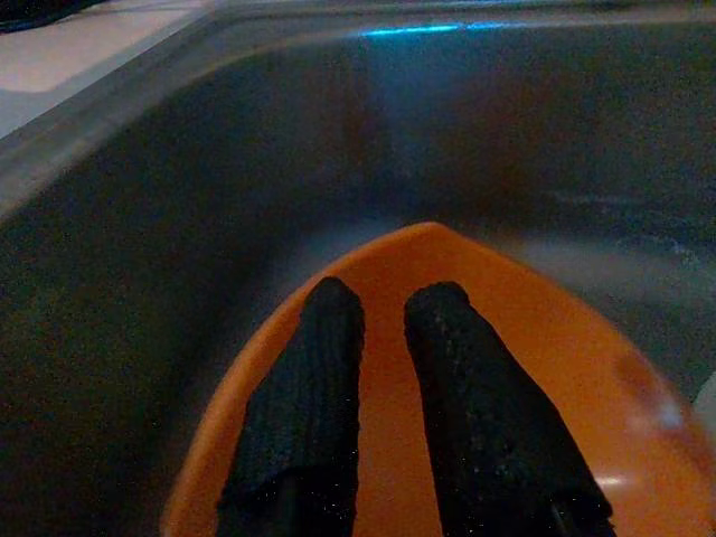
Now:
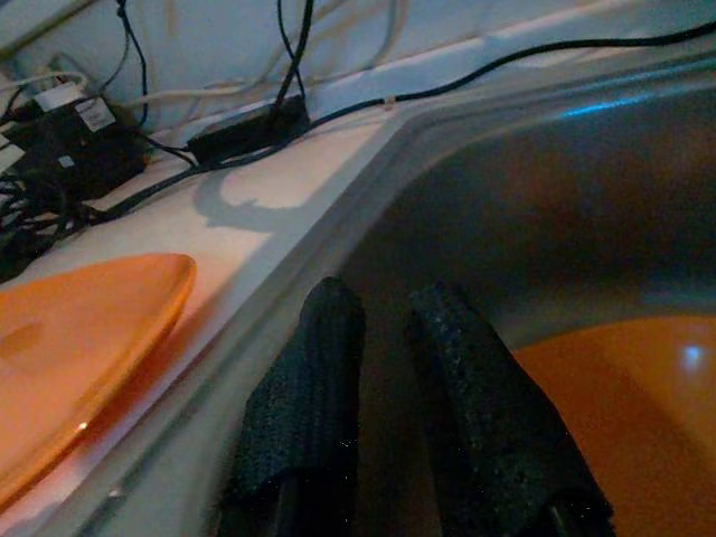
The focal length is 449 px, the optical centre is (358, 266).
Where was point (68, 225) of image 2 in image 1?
out of view
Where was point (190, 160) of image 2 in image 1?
out of view
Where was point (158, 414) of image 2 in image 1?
out of view
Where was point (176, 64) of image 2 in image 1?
out of view
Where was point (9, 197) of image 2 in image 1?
out of view
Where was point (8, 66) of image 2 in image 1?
out of view
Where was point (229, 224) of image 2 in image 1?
out of view
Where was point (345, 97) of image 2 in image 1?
out of view
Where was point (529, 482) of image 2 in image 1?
on the gripper
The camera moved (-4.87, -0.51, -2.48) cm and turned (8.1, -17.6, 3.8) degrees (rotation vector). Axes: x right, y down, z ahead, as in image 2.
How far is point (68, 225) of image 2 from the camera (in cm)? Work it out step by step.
In image 1: out of view, so can't triangulate
Depth by eye: about 45.2 cm
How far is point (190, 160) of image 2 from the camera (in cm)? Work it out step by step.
In image 1: out of view, so can't triangulate
Depth by eye: about 51.2 cm
